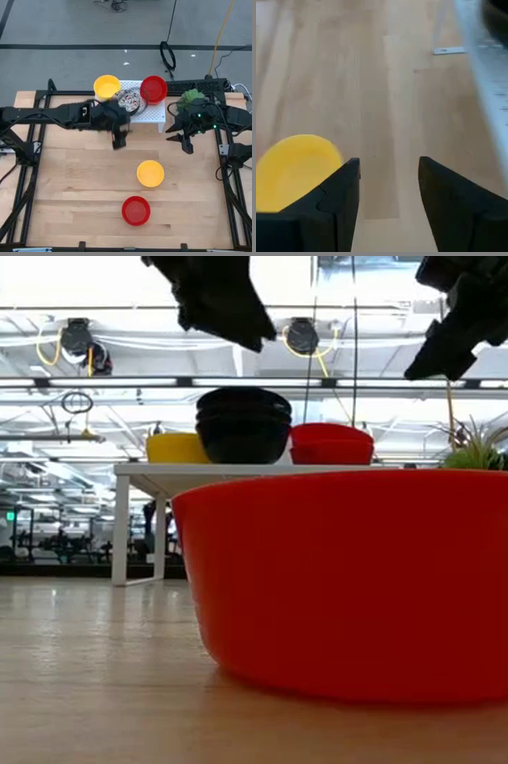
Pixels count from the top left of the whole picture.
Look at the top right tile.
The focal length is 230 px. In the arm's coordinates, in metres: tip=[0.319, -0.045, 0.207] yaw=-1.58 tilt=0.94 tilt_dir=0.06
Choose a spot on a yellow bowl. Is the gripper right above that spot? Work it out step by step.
Yellow bowl: at (291, 171)
Where the gripper would land: (391, 233)
Gap right in the image ≈ -0.139 m
Gap up in the image ≈ 0.082 m
Image right, in the arm's axes = (cos(yaw), sin(yaw)) = (cos(-1.58), sin(-1.58)) = (-0.009, -1.000)
Image up, in the arm's axes = (-sin(yaw), cos(yaw)) = (1.000, -0.009)
Move = gap right × image right + gap up × image up = -0.139 × (-0.009, -1.000) + 0.082 × (1.000, -0.009) = (0.083, 0.138) m
Target = tip + move = (0.319, -0.045) + (0.083, 0.138) = (0.402, 0.093) m
Distance to move = √(0.083² + 0.138²) = 0.161 m
Lined up (within 0.02 m)? 0.161 ≥ 0.02, so no
